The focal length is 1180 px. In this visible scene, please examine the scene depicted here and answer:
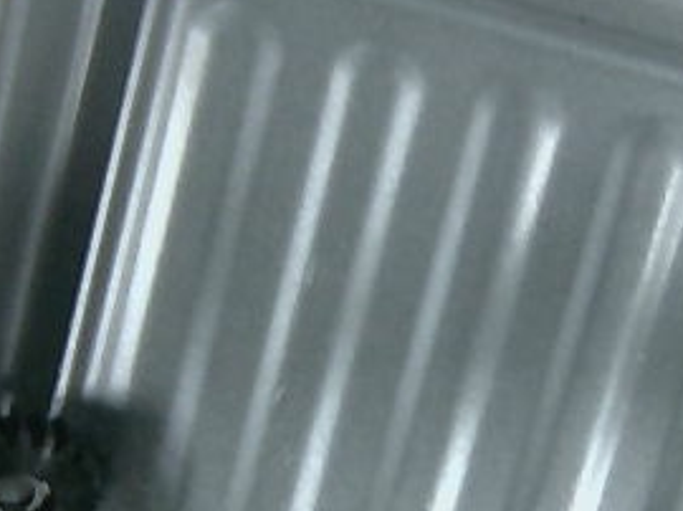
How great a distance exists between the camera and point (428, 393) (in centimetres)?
17.1

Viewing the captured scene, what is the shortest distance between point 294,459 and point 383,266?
3.1 cm

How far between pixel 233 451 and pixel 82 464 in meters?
0.022

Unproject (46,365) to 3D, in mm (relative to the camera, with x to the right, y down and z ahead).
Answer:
(-42, 16, 177)

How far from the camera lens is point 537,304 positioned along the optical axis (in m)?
0.167

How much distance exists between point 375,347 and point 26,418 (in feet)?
0.157

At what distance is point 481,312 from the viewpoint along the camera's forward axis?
16.8cm

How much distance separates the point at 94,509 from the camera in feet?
0.549

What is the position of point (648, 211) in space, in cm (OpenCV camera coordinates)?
(4.3, -0.6, 16.3)

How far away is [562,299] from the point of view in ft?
0.545

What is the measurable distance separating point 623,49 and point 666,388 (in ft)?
0.160

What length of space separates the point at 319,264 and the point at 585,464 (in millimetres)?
48

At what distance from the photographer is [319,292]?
0.171m

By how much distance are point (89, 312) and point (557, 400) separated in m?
0.068

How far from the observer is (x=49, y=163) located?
0.172m

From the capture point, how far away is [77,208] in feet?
0.569

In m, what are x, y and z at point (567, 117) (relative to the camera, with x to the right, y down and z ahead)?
(0.032, -0.019, 0.163)

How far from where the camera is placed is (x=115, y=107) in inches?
6.75
